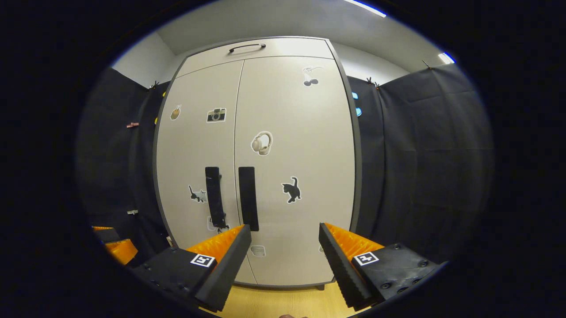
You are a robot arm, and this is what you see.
I want to know how far the spot at x=261, y=214 is from the camera. I need it in millimeters. Answer: 281
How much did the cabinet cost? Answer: I can't tell the cabinet's price from a photo.
Tell me the distance from the viewpoint to the pale grey shoe cabinet located at x=292, y=145. I need it in millimeters. Answer: 280
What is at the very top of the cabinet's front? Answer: A drawer with a dark handle.
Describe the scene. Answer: A tall pale cabinet with two doors stands on a light wood-coloured floor, with stickers scattered over its front. Dark curtains hang on both sides, and ceiling lights show above. Two black and orange gripper fingers reach in from the bottom of the view.
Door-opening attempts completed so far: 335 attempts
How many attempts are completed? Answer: 335 attempts.
